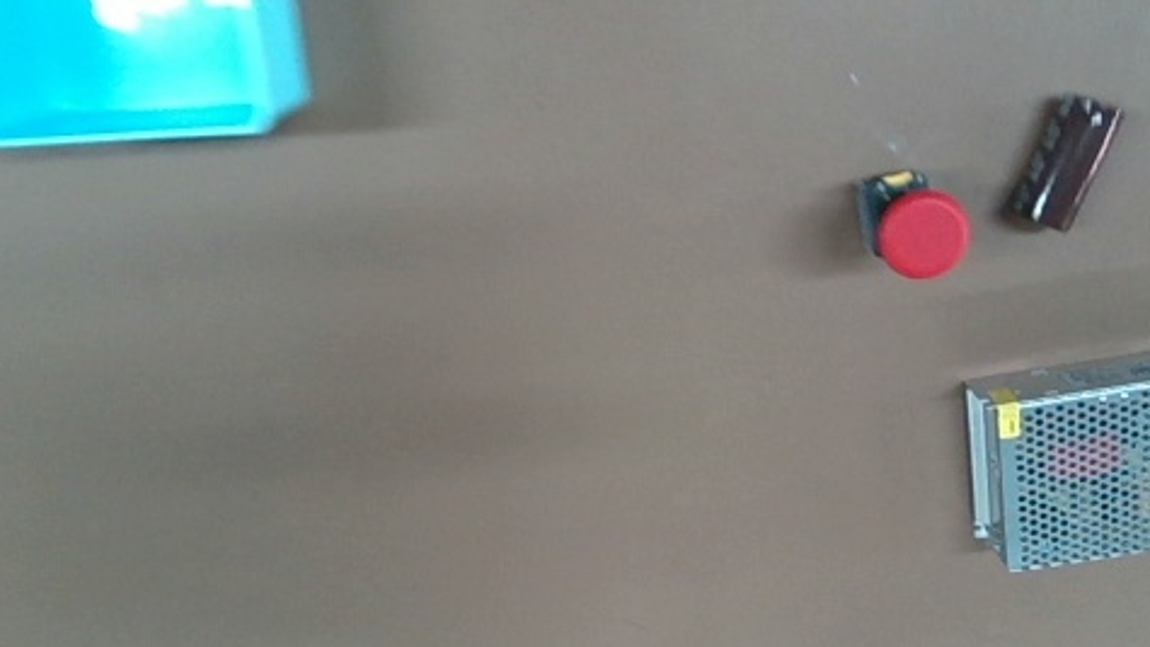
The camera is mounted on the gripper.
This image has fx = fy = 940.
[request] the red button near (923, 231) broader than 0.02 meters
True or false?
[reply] true
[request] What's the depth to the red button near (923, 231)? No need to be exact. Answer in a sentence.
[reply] From the viewpoint of this photo, the red button near (923, 231) is 0.40 meters away.
